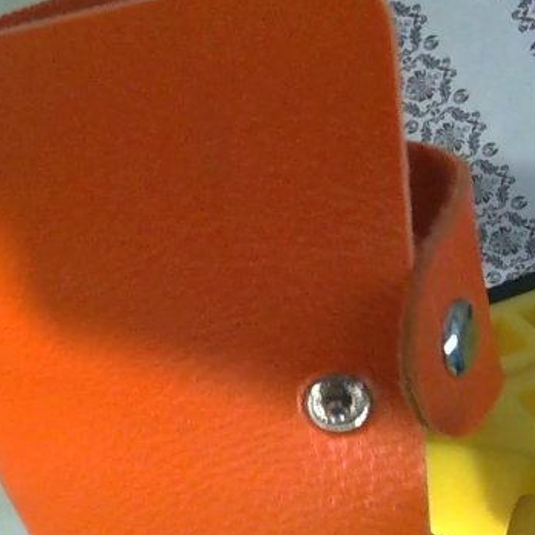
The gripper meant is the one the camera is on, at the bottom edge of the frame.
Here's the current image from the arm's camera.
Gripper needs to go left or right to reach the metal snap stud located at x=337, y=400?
The metal snap stud located at x=337, y=400? right.
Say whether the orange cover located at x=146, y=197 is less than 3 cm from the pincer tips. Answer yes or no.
no
